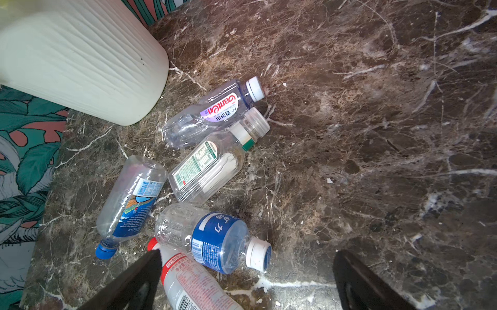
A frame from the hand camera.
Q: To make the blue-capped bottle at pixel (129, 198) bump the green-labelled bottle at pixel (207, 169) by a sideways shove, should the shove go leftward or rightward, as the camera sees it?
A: Rightward.
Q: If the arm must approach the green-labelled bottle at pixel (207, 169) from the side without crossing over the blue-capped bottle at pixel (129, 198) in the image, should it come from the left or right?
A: Right.
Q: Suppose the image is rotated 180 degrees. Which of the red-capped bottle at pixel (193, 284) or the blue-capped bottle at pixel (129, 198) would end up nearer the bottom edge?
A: The blue-capped bottle.
